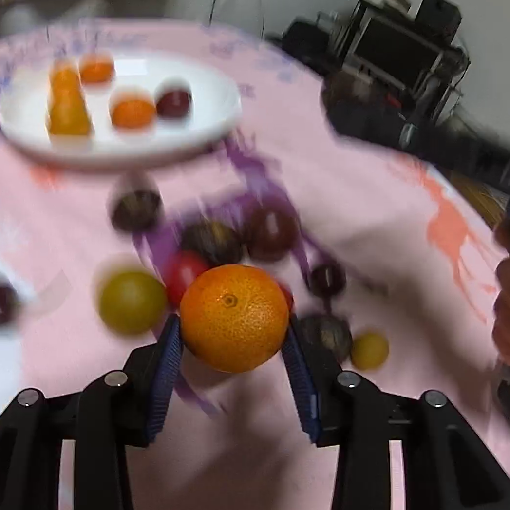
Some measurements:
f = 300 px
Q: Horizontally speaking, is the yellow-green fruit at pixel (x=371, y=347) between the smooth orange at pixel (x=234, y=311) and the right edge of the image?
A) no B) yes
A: B
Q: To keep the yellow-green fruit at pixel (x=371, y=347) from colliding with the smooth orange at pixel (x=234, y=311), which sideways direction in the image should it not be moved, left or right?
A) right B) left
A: B
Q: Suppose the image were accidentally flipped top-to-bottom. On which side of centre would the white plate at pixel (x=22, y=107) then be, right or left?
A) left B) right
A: A
